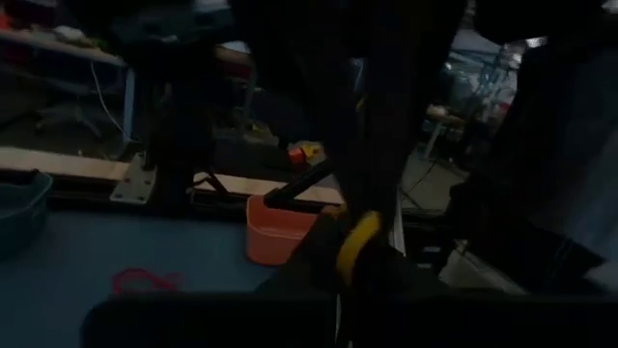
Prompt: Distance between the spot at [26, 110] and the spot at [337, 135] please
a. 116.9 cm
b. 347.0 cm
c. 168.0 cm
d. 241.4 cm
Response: b

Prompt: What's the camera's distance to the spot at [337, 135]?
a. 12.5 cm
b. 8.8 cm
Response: b

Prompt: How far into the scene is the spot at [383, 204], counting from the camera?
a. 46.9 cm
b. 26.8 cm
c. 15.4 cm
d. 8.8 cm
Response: d

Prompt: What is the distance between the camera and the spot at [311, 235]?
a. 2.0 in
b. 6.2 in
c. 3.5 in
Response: c

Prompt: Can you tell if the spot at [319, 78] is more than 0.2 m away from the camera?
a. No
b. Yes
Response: a

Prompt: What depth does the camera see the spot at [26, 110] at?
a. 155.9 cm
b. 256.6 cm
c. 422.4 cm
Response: b

